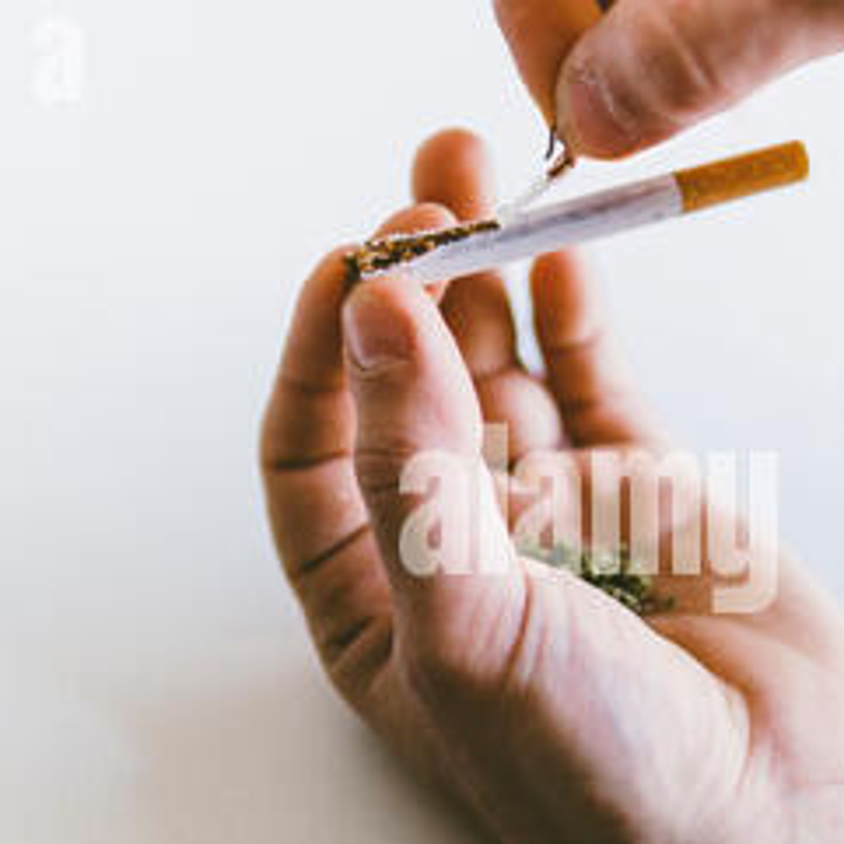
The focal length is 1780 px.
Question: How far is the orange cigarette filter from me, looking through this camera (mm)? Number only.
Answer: 293

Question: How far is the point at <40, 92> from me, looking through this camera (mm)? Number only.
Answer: 412

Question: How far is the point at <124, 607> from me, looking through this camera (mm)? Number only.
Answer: 359

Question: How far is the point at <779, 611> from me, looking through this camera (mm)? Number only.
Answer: 371

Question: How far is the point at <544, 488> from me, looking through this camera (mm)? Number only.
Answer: 390

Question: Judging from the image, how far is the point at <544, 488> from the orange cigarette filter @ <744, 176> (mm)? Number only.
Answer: 113

